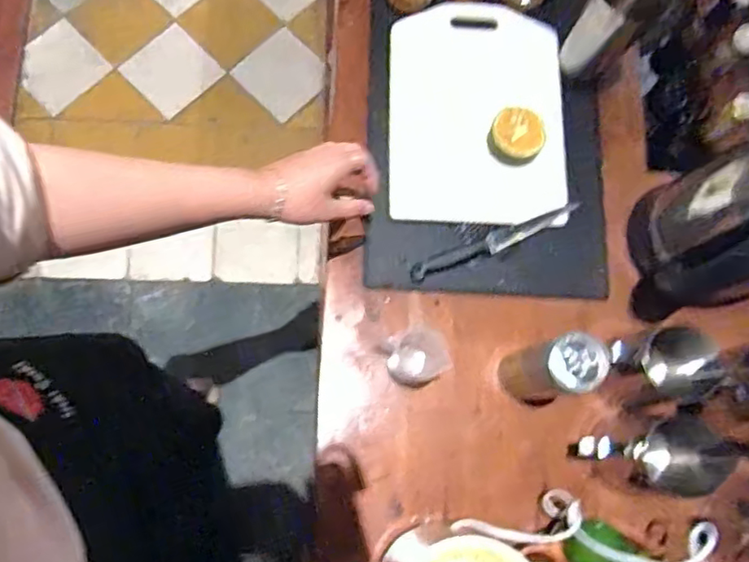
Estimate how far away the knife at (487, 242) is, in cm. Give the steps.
Opposite edges: (410, 278), (579, 205)
True size across the view ~ 21.5 cm
Size in the image = sqrt((579 - 410)**2 + (278 - 205)**2) = 184 px
Focal length ~ 590 px
Depth = focal length * true size / size in the image = 590 * 21.5 / 184 = 68.9 cm
